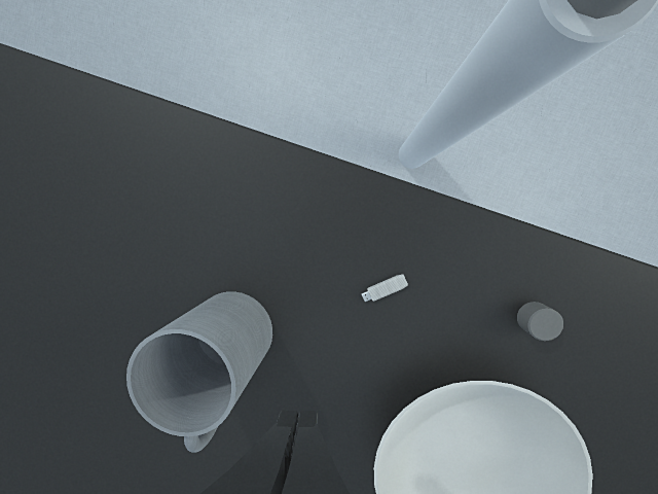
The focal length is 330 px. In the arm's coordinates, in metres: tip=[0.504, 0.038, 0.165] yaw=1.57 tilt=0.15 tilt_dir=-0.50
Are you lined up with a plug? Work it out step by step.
Plug: at (385, 288)
Going straight down, the gripper lands at: (328, 313)
Gap right in the image ≈ 0.052 m
Gap up in the image ≈ 0.026 m
Image right, in the arm's axes = (cos(yaw), sin(yaw)) = (cos(1.57), sin(1.57)) = (0.001, 1.000)
Image up, in the arm's axes = (-sin(yaw), cos(yaw)) = (-1.000, 0.001)
Move = gap right × image right + gap up × image up = 0.052 × (0.001, 1.000) + 0.026 × (-1.000, 0.001) = (-0.026, 0.052) m
Target = tip + move = (0.504, 0.038) + (-0.026, 0.052) = (0.478, 0.090) m
Distance to move = √((-0.026)² + 0.052²) = 0.058 m
Lined up (within 0.02 m)? 0.058 ≥ 0.02, so no
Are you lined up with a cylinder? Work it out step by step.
Cylinder: at (540, 321)
Going straight down, the gripper lands at: (328, 313)
Gap right in the image ≈ 0.177 m
Gap up in the image ≈ 0.006 m, ignoring height (the point only appears below the landing spot because of the viewpoint)
Image right, in the arm's axes = (cos(yaw), sin(yaw)) = (cos(1.57), sin(1.57)) = (0.001, 1.000)
Image up, in the arm's axes = (-sin(yaw), cos(yaw)) = (-1.000, 0.001)
Move = gap right × image right + gap up × image up = 0.177 × (0.001, 1.000) + 0.006 × (-1.000, 0.001) = (-0.006, 0.177) m
Target = tip + move = (0.504, 0.038) + (-0.006, 0.177) = (0.498, 0.215) m
Distance to move = √((-0.006)² + 0.177²) = 0.177 m
Lined up (within 0.02 m)? 0.177 ≥ 0.02, so no
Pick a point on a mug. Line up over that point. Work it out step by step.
Mug: at (193, 372)
Going straight down, the gripper lands at: (328, 313)
Gap right in the image ≈ -0.116 m
Gap up in the image ≈ -0.047 m
Image right, in the arm's axes = (cos(yaw), sin(yaw)) = (cos(1.57), sin(1.57)) = (0.001, 1.000)
Image up, in the arm's axes = (-sin(yaw), cos(yaw)) = (-1.000, 0.001)
Move = gap right × image right + gap up × image up = -0.116 × (0.001, 1.000) + (-0.047) × (-1.000, 0.001) = (0.047, -0.116) m
Target = tip + move = (0.504, 0.038) + (0.047, -0.116) = (0.551, -0.078) m
Distance to move = √(0.047² + (-0.116)²) = 0.125 m
Lined up to begin with (within 0.02 m)? 0.125 ≥ 0.02, so no
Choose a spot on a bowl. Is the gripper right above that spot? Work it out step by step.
Bowl: at (482, 445)
Going straight down, the gripper lands at: (328, 313)
Gap right in the image ≈ 0.146 m
Gap up in the image ≈ -0.120 m
Image right, in the arm's axes = (cos(yaw), sin(yaw)) = (cos(1.57), sin(1.57)) = (0.001, 1.000)
Image up, in the arm's axes = (-sin(yaw), cos(yaw)) = (-1.000, 0.001)
Move = gap right × image right + gap up × image up = 0.146 × (0.001, 1.000) + (-0.120) × (-1.000, 0.001) = (0.120, 0.146) m
Target = tip + move = (0.504, 0.038) + (0.120, 0.146) = (0.624, 0.184) m
Distance to move = √(0.120² + 0.146²) = 0.189 m
Lined up (within 0.02 m)? 0.189 ≥ 0.02, so no
